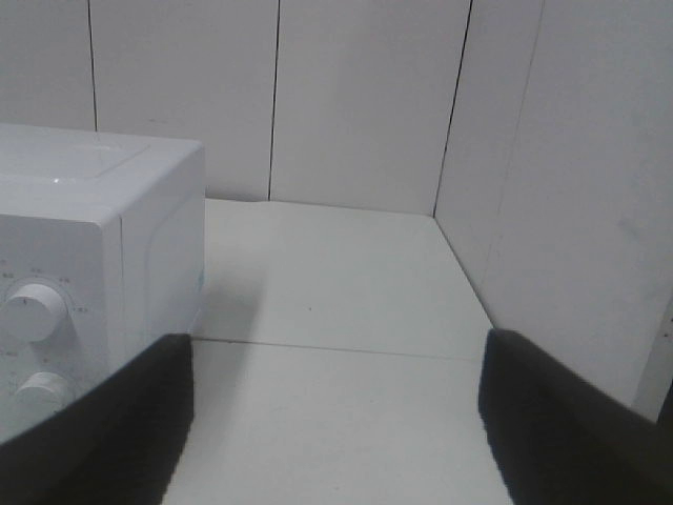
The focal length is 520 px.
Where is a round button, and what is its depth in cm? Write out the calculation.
Position in the image: (34, 312)
Endpoints: (12, 334), (55, 291)
Apparent size = sqrt((55 - 12)^2 + (334 - 291)^2) = 61 px
True size ≈ 4.0 cm
Distance = focal length * true size / apparent size = 520 * 4.0 / 61 = 34.1 cm
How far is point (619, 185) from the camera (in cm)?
49.5
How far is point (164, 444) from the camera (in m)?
0.10
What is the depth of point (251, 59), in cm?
101.5
